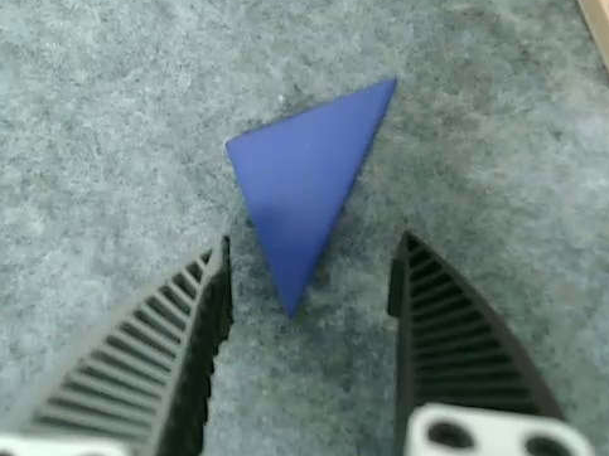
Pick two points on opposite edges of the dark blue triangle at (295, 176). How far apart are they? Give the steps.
Physical size: about 3.0 cm
Opposite edges: (225, 145), (347, 199)
Size in pixels = sqrt((347 - 225)^2 + (199 - 145)^2) = 133 px
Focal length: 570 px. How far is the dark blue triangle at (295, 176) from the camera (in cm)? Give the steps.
Depth = focal length * physical size / size in pixels = 570 * 3.0 / 133 = 12.9 cm
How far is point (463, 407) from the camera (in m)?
0.086
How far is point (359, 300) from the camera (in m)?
0.131
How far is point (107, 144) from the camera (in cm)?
13.5
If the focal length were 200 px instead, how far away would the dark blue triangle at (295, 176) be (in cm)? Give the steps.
Depth = focal length * physical size / size in pixels = 200 * 3.0 / 133 = 4.5 cm
